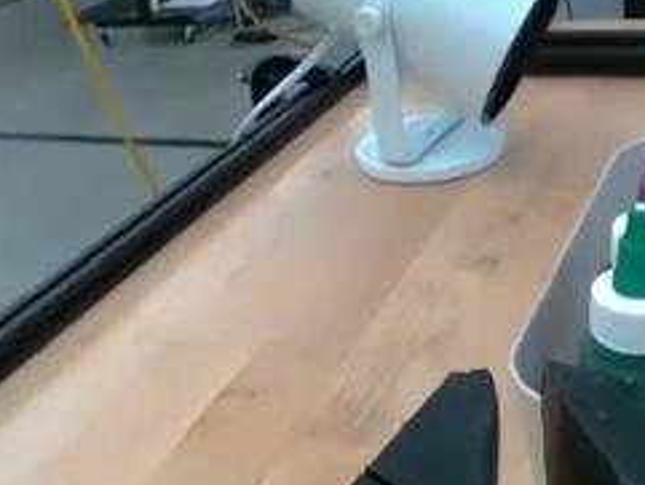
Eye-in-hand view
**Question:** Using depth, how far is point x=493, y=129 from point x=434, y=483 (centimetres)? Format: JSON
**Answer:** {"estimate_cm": 55.1}

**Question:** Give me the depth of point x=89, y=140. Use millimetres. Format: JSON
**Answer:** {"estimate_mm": 3024}

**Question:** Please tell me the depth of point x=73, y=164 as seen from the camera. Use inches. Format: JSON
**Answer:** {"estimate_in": 112.6}

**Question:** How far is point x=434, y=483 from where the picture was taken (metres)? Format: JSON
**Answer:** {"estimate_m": 0.071}

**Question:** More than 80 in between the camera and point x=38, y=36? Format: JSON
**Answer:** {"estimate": true}

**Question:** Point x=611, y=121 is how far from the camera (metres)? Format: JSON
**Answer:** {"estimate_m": 0.607}

